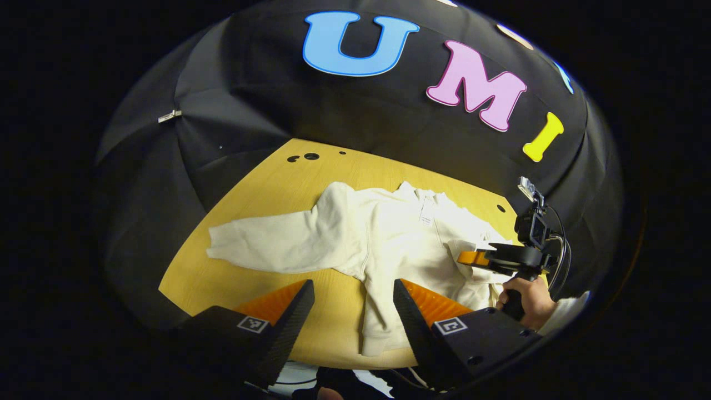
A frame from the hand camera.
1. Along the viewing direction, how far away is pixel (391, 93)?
Approximately 43.7 centimeters
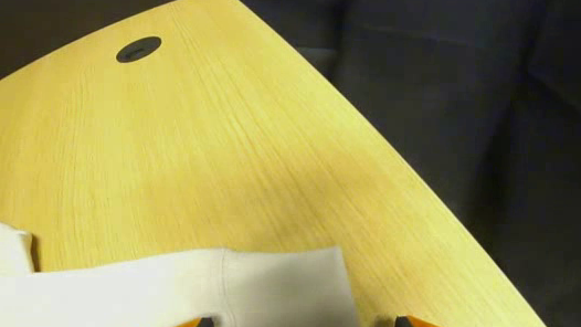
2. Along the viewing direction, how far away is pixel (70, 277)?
Approximately 16.5 centimeters
